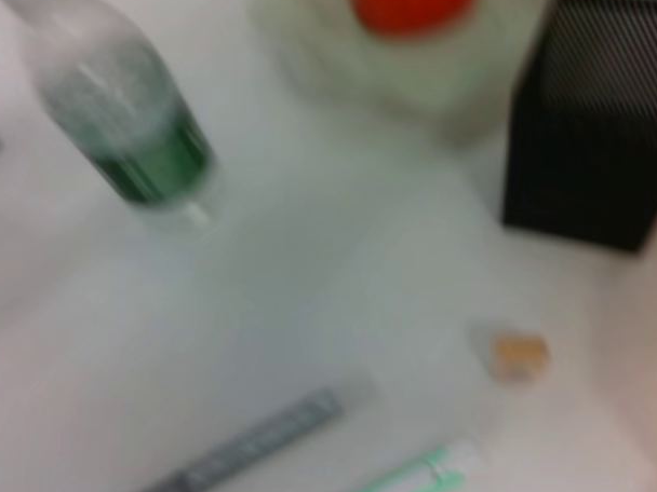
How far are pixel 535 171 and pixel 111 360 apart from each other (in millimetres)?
232

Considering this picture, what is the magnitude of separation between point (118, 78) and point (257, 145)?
0.383 feet

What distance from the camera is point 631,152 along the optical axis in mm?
267

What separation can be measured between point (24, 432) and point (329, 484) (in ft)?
0.517

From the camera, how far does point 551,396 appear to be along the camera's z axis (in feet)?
0.979

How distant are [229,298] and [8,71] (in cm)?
27.0

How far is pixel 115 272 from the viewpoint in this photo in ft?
1.222

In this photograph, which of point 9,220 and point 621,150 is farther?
point 9,220

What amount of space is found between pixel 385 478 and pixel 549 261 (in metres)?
0.134

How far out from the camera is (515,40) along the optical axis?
0.407 m

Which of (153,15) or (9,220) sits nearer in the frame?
(9,220)

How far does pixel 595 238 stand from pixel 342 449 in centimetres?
16.2

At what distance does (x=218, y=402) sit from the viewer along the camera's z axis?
1.060 ft

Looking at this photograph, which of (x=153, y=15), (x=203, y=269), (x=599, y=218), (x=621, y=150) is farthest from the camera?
(x=153, y=15)

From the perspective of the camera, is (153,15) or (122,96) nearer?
(122,96)

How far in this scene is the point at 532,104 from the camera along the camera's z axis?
0.262 m

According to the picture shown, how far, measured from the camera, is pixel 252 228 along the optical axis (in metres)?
0.372

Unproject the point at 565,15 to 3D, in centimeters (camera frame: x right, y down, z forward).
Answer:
(10.2, -10.0, 28.3)

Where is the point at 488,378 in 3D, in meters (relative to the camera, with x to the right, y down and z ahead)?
(0.075, 0.062, 0.307)

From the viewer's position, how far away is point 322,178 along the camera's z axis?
382 millimetres

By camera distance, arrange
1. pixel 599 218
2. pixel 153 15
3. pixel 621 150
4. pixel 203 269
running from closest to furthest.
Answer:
pixel 621 150, pixel 599 218, pixel 203 269, pixel 153 15

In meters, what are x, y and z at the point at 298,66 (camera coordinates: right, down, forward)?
(-0.020, -0.119, 0.432)

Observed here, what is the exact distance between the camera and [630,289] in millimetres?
316
